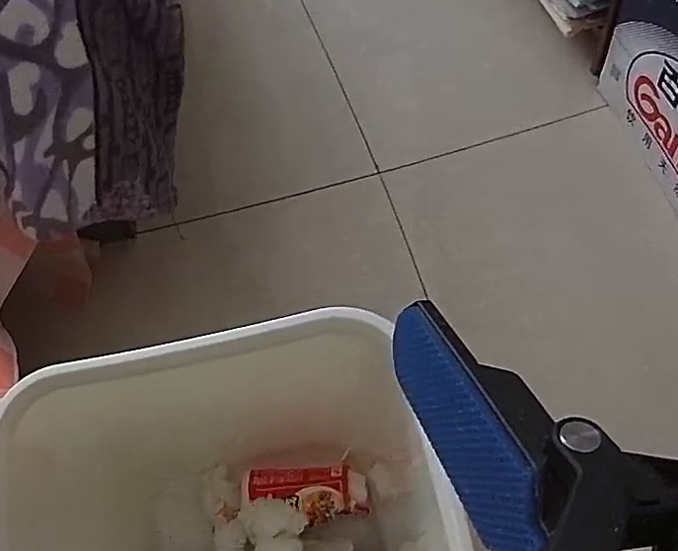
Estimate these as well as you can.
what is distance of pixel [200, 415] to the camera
Maybe 34.7 centimeters.

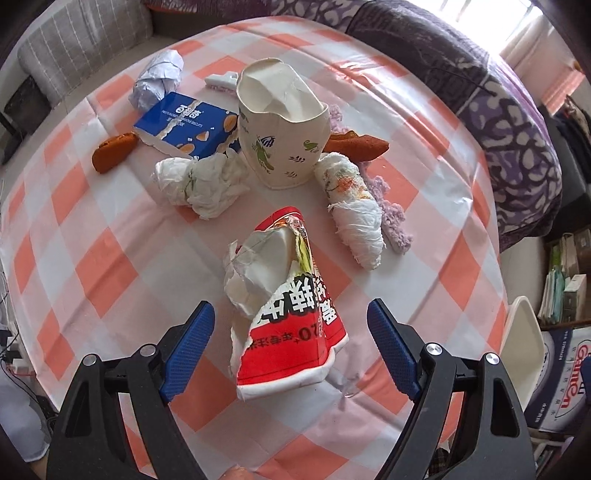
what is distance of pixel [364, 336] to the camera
Maybe 14.9 centimeters.

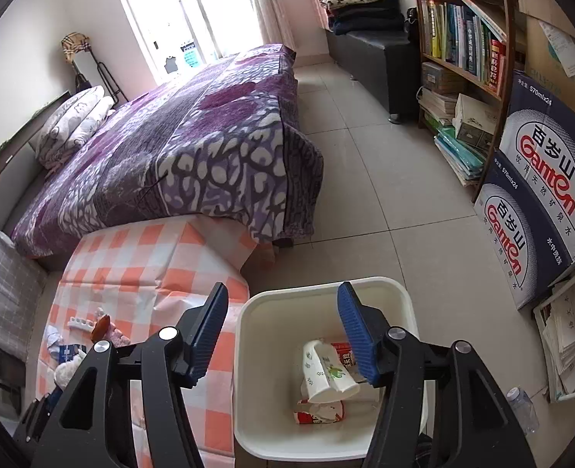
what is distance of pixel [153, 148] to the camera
Maybe 50.3 centimeters.

